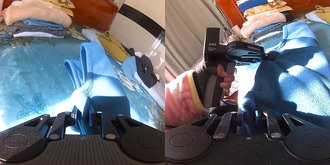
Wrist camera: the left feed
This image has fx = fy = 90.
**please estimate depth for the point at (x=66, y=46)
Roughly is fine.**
about 0.40 m

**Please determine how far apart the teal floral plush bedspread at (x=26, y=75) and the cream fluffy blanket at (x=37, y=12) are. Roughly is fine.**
about 0.28 m

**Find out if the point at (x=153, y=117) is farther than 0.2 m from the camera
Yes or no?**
yes

